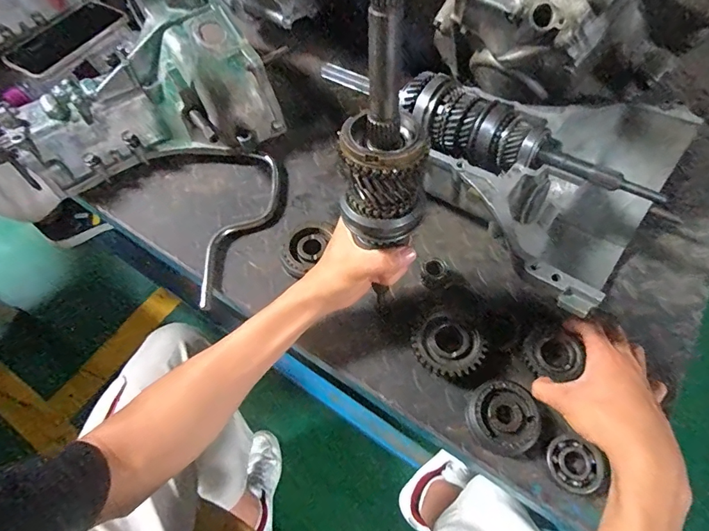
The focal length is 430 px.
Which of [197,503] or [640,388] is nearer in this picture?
[640,388]

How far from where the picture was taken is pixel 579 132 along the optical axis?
1.636 ft

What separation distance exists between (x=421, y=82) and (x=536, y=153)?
0.154 meters

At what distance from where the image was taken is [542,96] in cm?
51.4

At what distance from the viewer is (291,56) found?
2.343 ft

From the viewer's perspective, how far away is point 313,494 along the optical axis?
1.010 meters

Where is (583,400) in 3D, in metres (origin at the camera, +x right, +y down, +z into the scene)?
(0.195, 0.115, 0.354)

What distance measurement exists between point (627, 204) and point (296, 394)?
2.852 feet

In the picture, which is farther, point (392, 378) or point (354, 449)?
point (354, 449)

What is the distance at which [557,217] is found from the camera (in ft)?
1.769

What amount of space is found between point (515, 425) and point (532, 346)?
0.087m

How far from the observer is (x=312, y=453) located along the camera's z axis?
3.464 ft

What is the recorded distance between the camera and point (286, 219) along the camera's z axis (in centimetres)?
56.6

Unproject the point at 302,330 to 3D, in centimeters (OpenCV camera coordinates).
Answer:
(-5.2, 6.6, 43.5)

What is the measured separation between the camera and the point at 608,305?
0.482 metres

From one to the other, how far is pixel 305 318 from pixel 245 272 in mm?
138

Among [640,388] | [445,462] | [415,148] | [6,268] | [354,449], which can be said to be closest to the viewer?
[415,148]

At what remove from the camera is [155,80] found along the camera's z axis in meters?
0.562

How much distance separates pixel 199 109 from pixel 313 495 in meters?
0.871

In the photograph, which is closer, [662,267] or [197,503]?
[662,267]

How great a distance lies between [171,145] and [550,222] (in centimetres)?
51.9

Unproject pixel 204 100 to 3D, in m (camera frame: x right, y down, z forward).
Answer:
(-0.192, -0.213, 0.563)

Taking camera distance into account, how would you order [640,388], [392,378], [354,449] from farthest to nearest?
[354,449], [392,378], [640,388]
